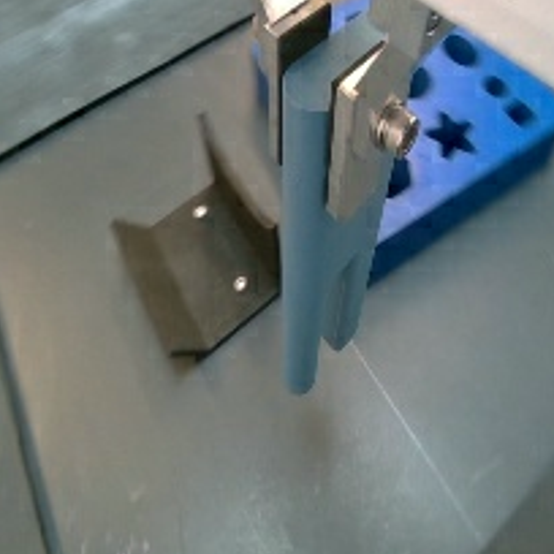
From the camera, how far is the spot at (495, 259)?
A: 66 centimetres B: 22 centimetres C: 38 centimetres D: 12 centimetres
C
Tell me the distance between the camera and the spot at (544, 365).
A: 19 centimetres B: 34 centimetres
B
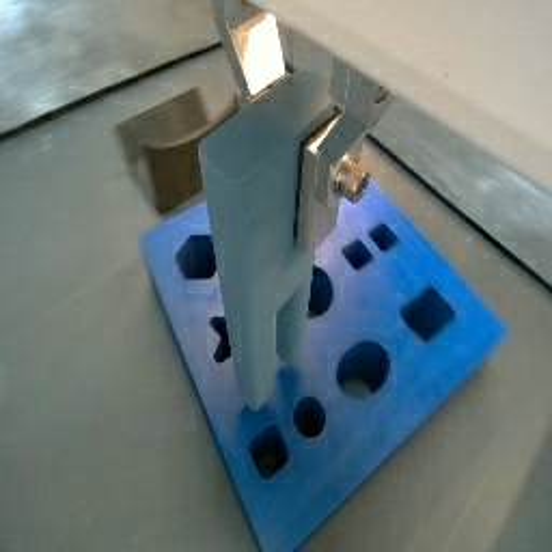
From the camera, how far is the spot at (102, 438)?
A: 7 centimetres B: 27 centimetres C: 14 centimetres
B
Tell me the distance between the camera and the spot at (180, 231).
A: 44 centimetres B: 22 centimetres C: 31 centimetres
C
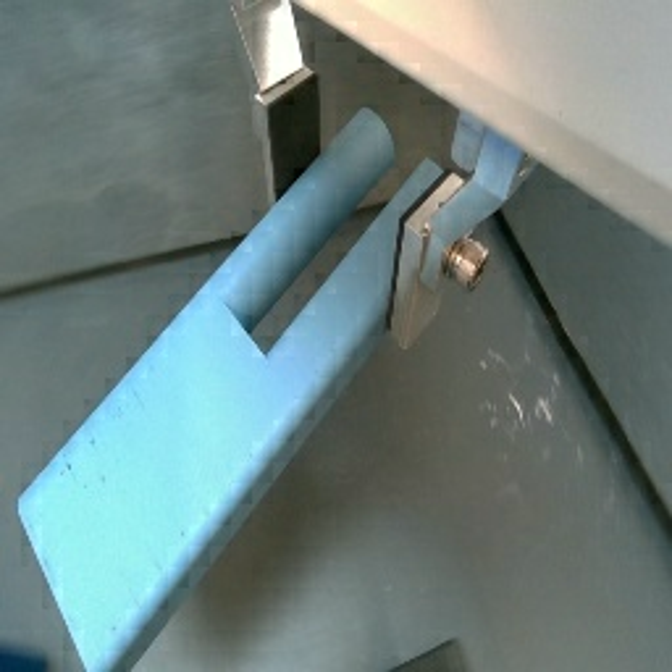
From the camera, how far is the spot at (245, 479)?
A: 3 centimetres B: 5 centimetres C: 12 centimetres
C
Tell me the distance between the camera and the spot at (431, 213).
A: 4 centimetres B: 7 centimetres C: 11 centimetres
C
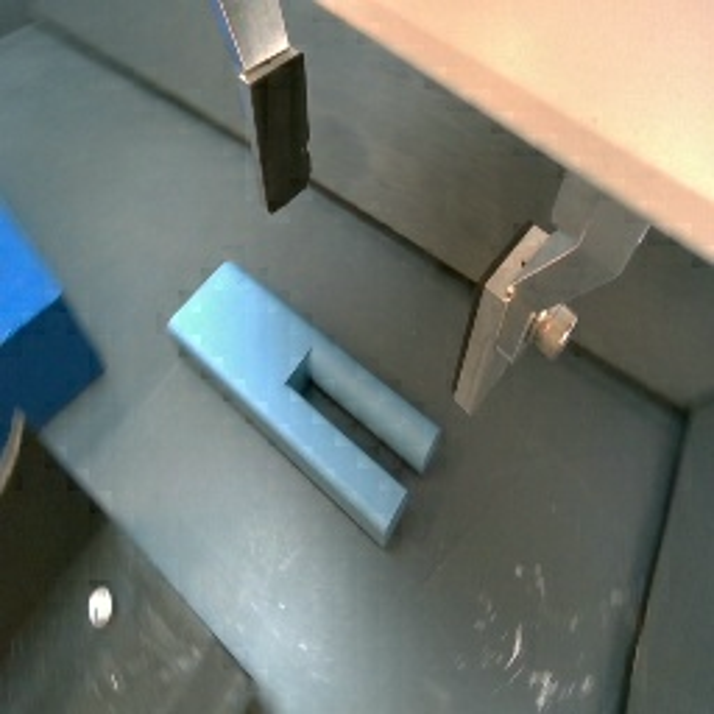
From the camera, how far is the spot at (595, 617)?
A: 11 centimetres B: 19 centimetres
B
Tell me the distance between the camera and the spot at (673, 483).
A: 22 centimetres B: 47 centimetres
A
